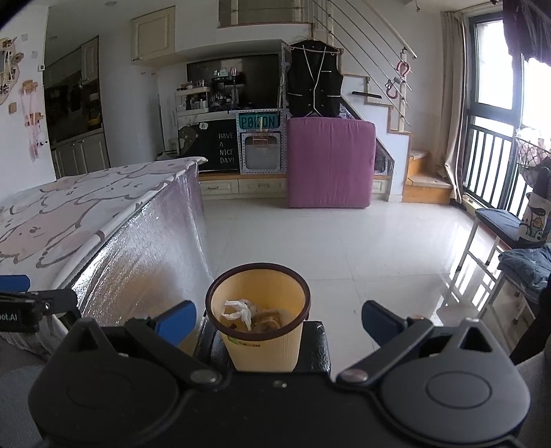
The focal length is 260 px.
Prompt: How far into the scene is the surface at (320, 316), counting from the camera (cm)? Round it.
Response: The camera is 116 centimetres from the surface at (320, 316).

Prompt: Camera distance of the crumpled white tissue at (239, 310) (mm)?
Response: About 611 millimetres from the camera.

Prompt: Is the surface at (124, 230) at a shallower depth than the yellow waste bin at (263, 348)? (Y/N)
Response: Y

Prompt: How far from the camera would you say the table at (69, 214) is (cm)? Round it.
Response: That's 44 centimetres.

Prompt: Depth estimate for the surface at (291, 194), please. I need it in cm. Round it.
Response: Roughly 210 centimetres from the viewpoint.

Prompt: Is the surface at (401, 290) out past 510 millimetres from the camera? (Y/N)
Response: Y

